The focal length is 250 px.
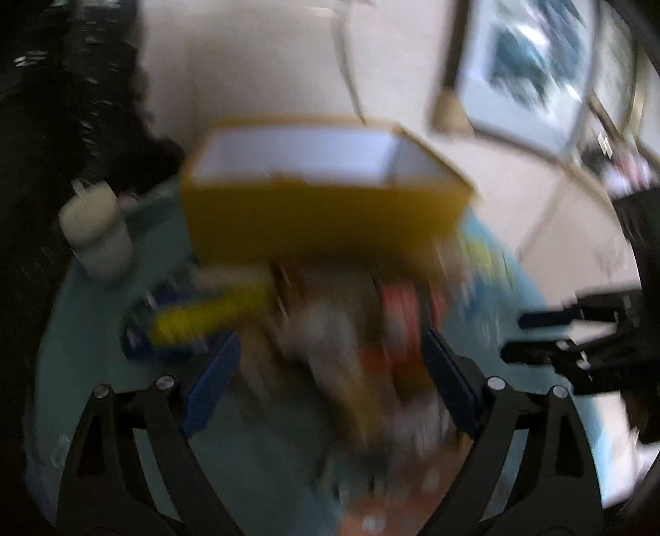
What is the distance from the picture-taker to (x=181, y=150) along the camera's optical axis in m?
0.35

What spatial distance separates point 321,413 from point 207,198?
0.21 meters

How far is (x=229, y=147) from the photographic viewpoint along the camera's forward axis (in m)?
0.37

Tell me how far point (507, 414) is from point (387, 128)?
0.46 metres

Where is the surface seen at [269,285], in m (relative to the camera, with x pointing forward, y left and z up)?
(0.246, 0.059, -0.023)

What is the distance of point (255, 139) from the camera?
0.38 m

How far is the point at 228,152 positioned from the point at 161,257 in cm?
21.0

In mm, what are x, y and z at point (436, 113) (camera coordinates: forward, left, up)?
(432, -225, 314)

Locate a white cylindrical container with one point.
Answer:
[96, 230]

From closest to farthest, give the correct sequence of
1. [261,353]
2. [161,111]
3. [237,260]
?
[261,353]
[237,260]
[161,111]

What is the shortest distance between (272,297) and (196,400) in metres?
0.17

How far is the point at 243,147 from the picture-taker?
14.97 inches

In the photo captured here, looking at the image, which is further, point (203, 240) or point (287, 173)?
point (287, 173)

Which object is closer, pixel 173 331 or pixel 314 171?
pixel 173 331

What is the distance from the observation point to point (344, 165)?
442mm

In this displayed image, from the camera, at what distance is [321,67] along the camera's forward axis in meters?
0.35

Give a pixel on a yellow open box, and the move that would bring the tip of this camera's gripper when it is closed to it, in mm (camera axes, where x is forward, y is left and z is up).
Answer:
(322, 215), offset (113, 6, 81)

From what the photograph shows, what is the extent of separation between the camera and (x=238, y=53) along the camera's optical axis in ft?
0.98

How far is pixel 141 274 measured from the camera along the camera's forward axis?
261mm

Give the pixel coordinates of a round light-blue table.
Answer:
[95,330]
